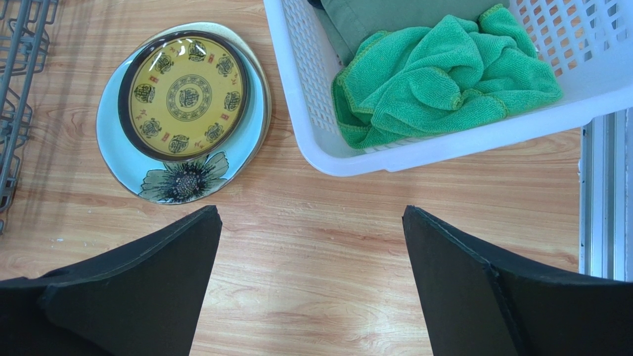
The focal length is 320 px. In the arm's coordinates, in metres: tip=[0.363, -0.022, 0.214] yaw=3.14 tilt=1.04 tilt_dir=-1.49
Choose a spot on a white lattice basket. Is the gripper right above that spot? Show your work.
White lattice basket: pixel (297, 111)
Spot straight below the gripper: (340, 220)
Gap right in the picture ≈ -0.025 m
Gap up in the picture ≈ 0.084 m
Picture right, in the arm's axes = (cos(yaw), sin(yaw)) = (cos(3.14), sin(3.14)) = (-1.000, 0.002)
Picture up, in the arm's axes = (-sin(yaw), cos(yaw)) = (-0.002, -1.000)
Move = gap right * picture right + gap up * picture up = -0.025 * (-1.000, 0.002) + 0.084 * (-0.002, -1.000) = (0.025, -0.084) m
Goal = tip + move = (0.363, -0.022) + (0.025, -0.084) = (0.388, -0.106) m
Length of the move = sqrt(0.025^2 + (-0.084)^2) = 0.088 m
Lined up (within 0.02 m)? 0.088 >= 0.02, so no
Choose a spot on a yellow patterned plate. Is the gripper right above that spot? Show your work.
Yellow patterned plate: pixel (186, 95)
Spot straight below the gripper: (340, 220)
Gap right in the picture ≈ -0.170 m
Gap up in the picture ≈ 0.141 m
Picture right, in the arm's axes = (cos(yaw), sin(yaw)) = (cos(3.14), sin(3.14)) = (-1.000, 0.002)
Picture up, in the arm's axes = (-sin(yaw), cos(yaw)) = (-0.002, -1.000)
Move = gap right * picture right + gap up * picture up = -0.170 * (-1.000, 0.002) + 0.141 * (-0.002, -1.000) = (0.170, -0.141) m
Goal = tip + move = (0.363, -0.022) + (0.170, -0.141) = (0.533, -0.163) m
Length of the move = sqrt(0.170^2 + (-0.141)^2) = 0.221 m
Lined up (within 0.02 m)? 0.221 >= 0.02, so no
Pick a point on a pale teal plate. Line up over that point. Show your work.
Pale teal plate: pixel (115, 152)
Spot straight below the gripper: (340, 220)
Gap right in the picture ≈ -0.248 m
Gap up in the picture ≈ 0.077 m
Picture right, in the arm's axes = (cos(yaw), sin(yaw)) = (cos(3.14), sin(3.14)) = (-1.000, 0.002)
Picture up, in the arm's axes = (-sin(yaw), cos(yaw)) = (-0.002, -1.000)
Move = gap right * picture right + gap up * picture up = -0.248 * (-1.000, 0.002) + 0.077 * (-0.002, -1.000) = (0.248, -0.077) m
Goal = tip + move = (0.363, -0.022) + (0.248, -0.077) = (0.611, -0.099) m
Length of the move = sqrt(0.248^2 + (-0.077)^2) = 0.260 m
Lined up to begin with (within 0.02 m)? 0.260 >= 0.02, so no
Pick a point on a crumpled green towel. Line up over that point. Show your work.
Crumpled green towel: pixel (446, 74)
Spot straight below the gripper: (340, 220)
Gap right in the picture ≈ 0.091 m
Gap up in the picture ≈ 0.109 m
Picture right, in the arm's axes = (cos(yaw), sin(yaw)) = (cos(3.14), sin(3.14)) = (-1.000, 0.002)
Picture up, in the arm's axes = (-sin(yaw), cos(yaw)) = (-0.002, -1.000)
Move = gap right * picture right + gap up * picture up = 0.091 * (-1.000, 0.002) + 0.109 * (-0.002, -1.000) = (-0.091, -0.109) m
Goal = tip + move = (0.363, -0.022) + (-0.091, -0.109) = (0.272, -0.131) m
Length of the move = sqrt((-0.091)^2 + (-0.109)^2) = 0.142 m
Lined up to begin with (within 0.02 m)? 0.142 >= 0.02, so no
